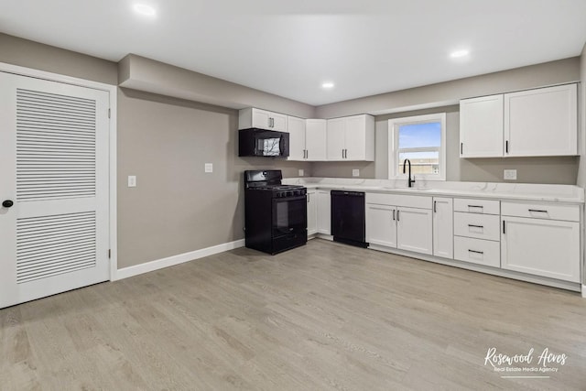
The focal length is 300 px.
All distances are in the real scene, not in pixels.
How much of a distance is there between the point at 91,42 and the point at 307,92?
2795 millimetres

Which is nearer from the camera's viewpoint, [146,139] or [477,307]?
[477,307]

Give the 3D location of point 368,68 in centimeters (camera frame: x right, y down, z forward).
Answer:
(90, -152, 354)

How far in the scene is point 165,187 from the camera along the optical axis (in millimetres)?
3730

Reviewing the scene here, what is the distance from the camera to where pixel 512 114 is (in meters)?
3.50

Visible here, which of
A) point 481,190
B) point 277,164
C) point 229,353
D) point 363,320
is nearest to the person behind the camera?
point 229,353

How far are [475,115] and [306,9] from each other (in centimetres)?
270

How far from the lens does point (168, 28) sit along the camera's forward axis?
255 cm

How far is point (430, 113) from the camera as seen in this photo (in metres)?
4.45

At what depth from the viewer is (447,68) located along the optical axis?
11.5ft

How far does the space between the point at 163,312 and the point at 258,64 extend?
274cm

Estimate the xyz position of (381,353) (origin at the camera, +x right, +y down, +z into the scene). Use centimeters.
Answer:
(59, 106, 198)

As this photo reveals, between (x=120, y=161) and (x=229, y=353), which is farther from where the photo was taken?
(x=120, y=161)

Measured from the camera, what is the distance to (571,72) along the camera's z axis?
10.4 feet

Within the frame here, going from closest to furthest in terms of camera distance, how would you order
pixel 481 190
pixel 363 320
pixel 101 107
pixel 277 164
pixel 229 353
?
1. pixel 229 353
2. pixel 363 320
3. pixel 101 107
4. pixel 481 190
5. pixel 277 164

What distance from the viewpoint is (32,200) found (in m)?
2.79

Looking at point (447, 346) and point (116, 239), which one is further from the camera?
point (116, 239)

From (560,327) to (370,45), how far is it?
9.47ft

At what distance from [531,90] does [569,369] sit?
2950mm

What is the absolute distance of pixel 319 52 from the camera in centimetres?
309

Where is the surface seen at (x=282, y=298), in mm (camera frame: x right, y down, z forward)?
(-101, 990, 2836)

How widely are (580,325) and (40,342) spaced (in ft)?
13.3

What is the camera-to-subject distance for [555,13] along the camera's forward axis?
2.32 m
